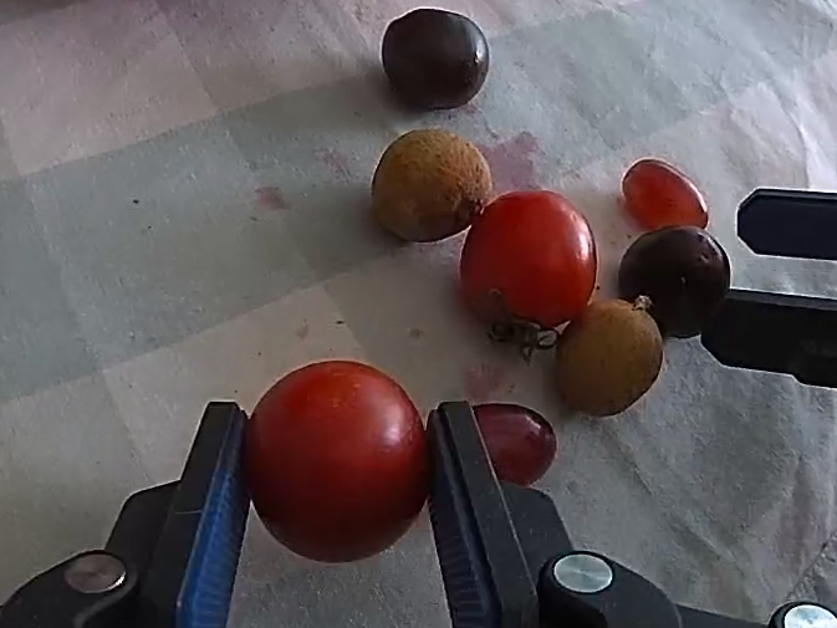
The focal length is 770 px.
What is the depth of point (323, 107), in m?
0.21
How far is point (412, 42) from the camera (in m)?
0.20
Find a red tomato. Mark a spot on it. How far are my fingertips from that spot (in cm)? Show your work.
Where the fingertips would meet: at (333, 431), depth ≈ 13.1 cm
Red tomato: at (336, 463), depth ≈ 10.6 cm
Ahead = object depth - fingertip depth = 10.6 - 13.1 = -2.5 cm
Right of the fingertips ≈ 0.0 cm
Down from the fingertips ≈ -0.2 cm
Distance = √(ahead² + right² + down²) = √((-2.5)² + 0.0² + (-0.2)²) = 2.5 cm
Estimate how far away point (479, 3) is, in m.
0.25
